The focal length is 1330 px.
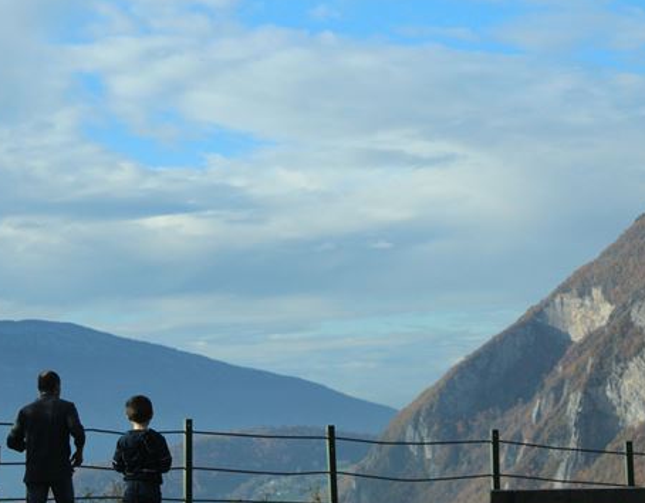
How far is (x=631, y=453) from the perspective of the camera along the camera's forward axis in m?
17.1

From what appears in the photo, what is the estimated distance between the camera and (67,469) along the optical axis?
1329cm

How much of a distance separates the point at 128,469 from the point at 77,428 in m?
0.82

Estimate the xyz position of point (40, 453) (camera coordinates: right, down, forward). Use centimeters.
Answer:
(-282, 203, 1321)

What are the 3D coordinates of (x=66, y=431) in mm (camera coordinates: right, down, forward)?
(-2561, 1796, 13209)

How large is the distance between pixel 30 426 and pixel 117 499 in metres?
1.94

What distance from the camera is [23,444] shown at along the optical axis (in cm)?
1325

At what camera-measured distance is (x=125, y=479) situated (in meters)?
12.6

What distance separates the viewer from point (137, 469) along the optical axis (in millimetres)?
12546

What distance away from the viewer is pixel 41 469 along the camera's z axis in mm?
13161

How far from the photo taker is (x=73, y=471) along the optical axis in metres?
13.4

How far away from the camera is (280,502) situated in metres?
15.8

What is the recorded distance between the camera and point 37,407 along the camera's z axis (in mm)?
13226

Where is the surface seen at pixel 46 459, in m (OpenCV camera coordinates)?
(-2.76, 2.08, 13.21)
